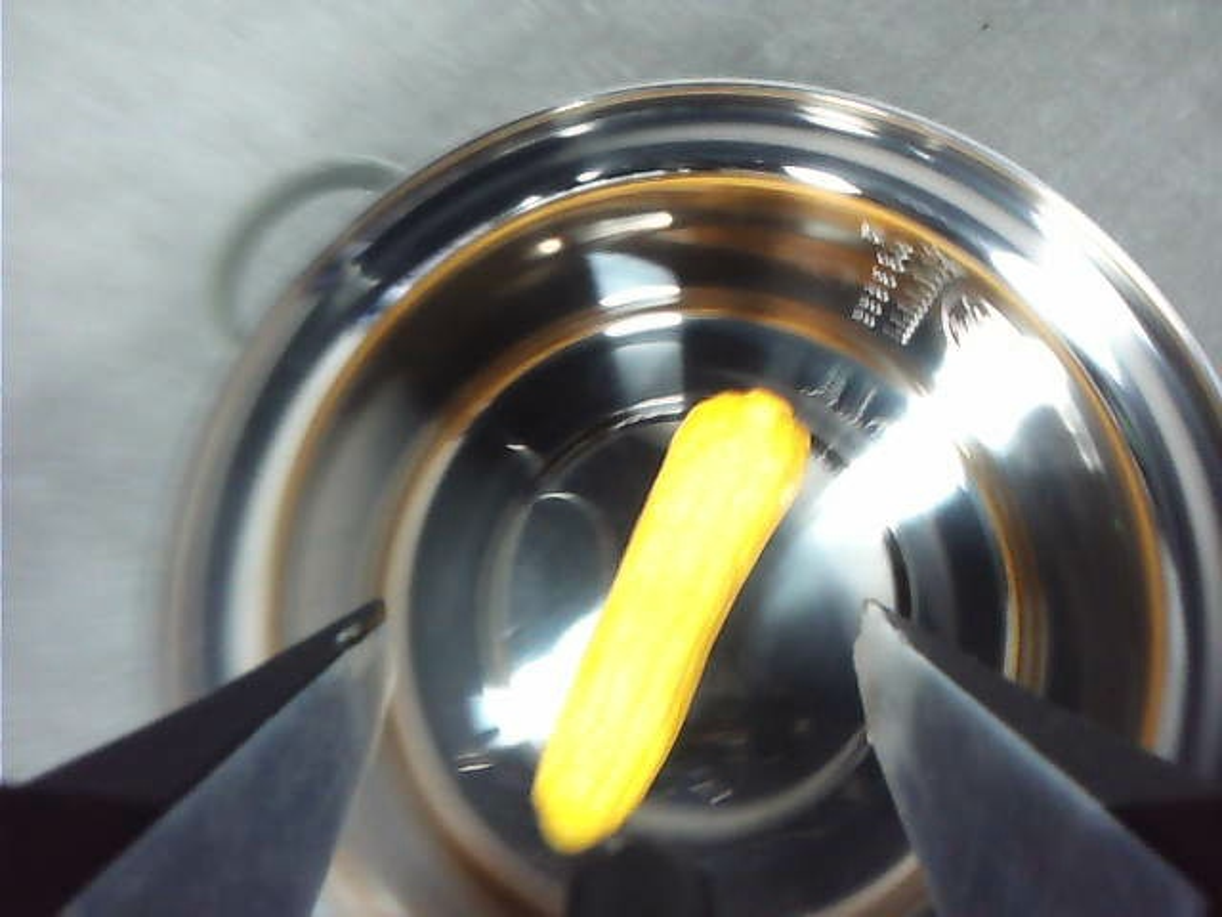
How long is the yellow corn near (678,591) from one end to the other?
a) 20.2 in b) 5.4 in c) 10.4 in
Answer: b
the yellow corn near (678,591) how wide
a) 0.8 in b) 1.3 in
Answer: b
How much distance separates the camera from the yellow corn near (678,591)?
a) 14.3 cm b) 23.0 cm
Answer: b
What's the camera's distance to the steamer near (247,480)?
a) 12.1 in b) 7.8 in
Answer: b
